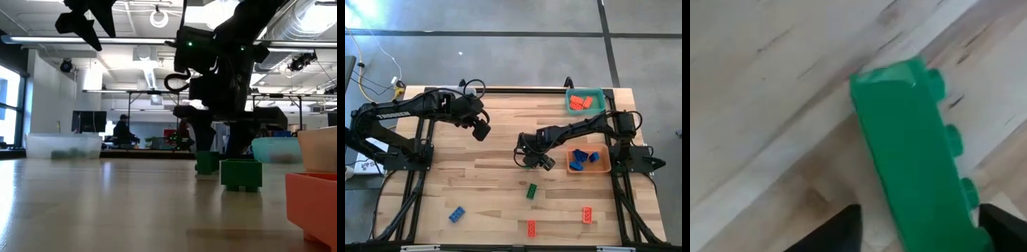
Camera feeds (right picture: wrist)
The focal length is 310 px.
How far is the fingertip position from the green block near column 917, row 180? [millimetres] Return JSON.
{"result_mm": 29}
